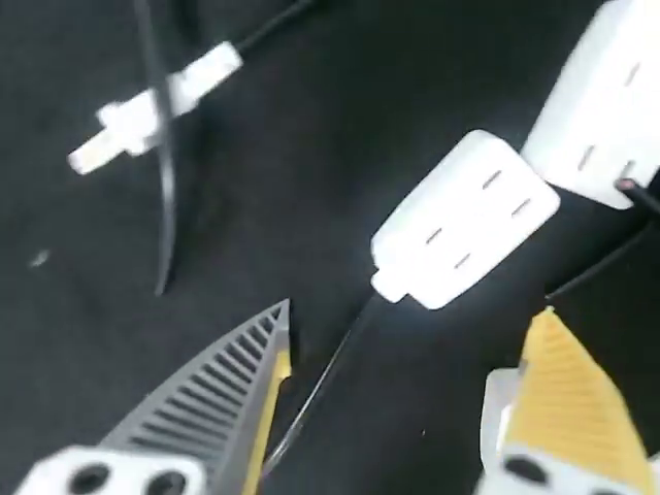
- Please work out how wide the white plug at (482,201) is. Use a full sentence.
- Side to side, the width of the white plug at (482,201) is about 32 mm.
